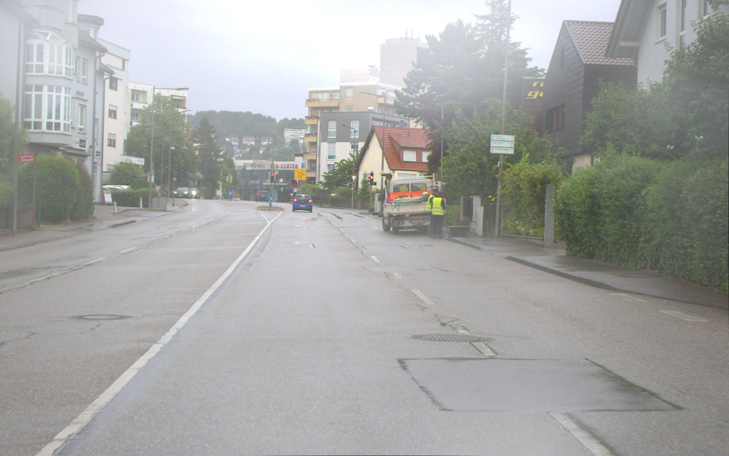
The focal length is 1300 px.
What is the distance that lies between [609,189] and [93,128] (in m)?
55.7

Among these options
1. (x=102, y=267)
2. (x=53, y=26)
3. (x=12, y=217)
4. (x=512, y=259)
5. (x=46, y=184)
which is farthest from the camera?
(x=53, y=26)

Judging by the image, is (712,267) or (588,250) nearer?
(712,267)

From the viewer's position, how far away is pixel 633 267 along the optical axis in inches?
1065

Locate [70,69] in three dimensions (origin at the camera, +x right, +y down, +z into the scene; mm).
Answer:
(-15637, -8206, 69752)

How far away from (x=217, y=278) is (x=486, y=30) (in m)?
47.5

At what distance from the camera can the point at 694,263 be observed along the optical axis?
23.2 m

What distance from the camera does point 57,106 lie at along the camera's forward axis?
228 ft

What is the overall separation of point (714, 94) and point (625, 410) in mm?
13132

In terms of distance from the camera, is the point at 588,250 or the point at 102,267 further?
the point at 588,250

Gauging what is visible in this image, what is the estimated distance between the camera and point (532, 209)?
135 feet

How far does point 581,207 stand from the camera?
30.3m

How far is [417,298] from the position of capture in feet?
64.1

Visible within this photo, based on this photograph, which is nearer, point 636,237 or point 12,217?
point 636,237

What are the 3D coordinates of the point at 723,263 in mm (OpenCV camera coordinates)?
(6004, 655, 21603)

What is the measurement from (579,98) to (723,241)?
36.0 metres

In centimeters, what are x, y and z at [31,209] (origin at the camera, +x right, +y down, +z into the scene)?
(-1185, -50, 4660)

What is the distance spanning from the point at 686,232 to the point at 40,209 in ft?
99.9

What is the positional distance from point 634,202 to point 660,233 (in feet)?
3.52

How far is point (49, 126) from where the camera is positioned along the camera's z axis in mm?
69379

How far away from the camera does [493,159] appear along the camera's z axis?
49.9 meters

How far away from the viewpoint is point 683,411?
9.67 meters

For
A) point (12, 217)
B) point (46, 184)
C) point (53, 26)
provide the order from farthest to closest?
point (53, 26) → point (46, 184) → point (12, 217)
